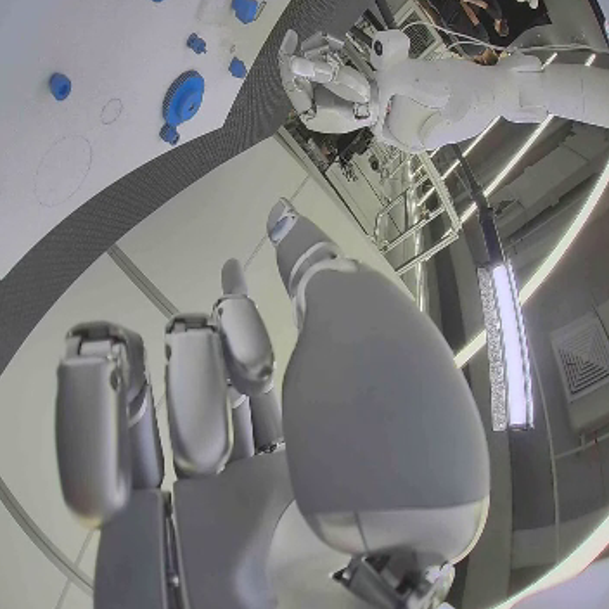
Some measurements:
> Quick one: depth of the gear located at (182,92) (inches)? Format: JSON
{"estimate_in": 8.0}
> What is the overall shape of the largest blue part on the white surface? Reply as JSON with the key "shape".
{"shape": "round"}
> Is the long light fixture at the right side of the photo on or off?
On
> Identify the one closer to the camera: pixel (134,187) or pixel (303,208). Format: JSON
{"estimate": "pixel (134,187)"}
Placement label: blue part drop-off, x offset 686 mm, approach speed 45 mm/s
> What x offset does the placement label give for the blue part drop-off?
The label gives an x offset of 686 mm.
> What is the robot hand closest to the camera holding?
Nothing, it's empty
> Pixel (464,286) vs pixel (205,161), which is nearer the lens? Format: JSON
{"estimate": "pixel (205,161)"}
